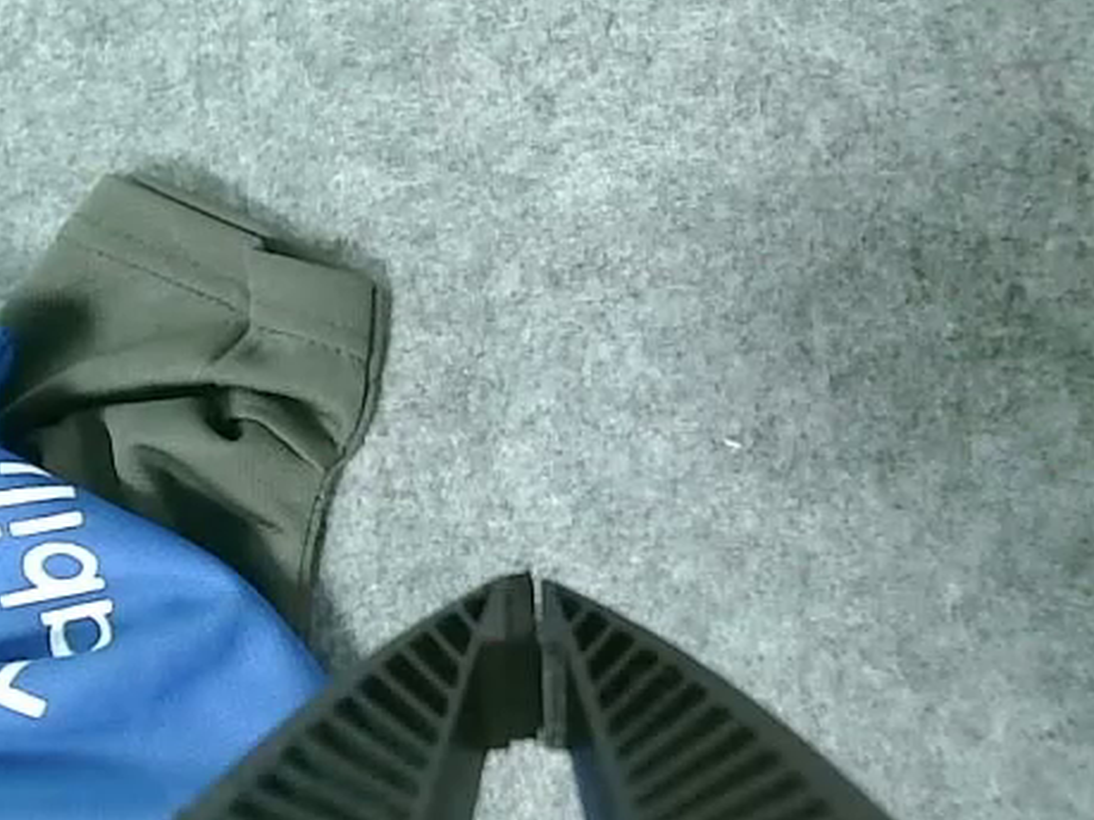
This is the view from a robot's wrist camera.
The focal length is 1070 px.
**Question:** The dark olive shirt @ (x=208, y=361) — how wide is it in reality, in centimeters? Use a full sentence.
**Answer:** The dark olive shirt @ (x=208, y=361) measures 8.3 centimetres across.

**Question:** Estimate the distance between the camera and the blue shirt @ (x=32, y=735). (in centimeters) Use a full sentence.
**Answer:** The blue shirt @ (x=32, y=735) appears at a camera distance of 20.2 centimetres.

